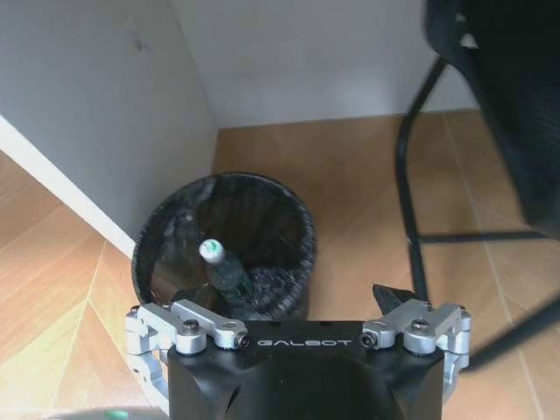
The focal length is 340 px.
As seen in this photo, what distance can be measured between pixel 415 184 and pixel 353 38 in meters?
0.37

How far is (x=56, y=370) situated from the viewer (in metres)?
0.70

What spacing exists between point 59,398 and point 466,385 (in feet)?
2.53

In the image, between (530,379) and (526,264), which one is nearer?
(530,379)

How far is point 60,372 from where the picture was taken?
2.292ft

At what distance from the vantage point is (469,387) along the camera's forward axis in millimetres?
598

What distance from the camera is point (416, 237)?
75.4 centimetres

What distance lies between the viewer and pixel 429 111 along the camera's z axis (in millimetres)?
958

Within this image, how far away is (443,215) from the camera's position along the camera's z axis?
77.9 centimetres

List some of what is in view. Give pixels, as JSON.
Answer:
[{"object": "bottle", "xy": [224, 269]}, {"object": "black mesh bin", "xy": [226, 249]}]

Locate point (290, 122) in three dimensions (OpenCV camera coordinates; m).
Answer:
(0.044, -0.262, 1.002)

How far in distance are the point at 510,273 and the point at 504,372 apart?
198mm

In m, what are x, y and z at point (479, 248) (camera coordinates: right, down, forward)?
(0.435, 0.078, 0.728)

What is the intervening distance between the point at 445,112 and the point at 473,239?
1.321ft

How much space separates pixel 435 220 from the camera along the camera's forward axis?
774mm

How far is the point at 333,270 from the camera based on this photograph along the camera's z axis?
749mm
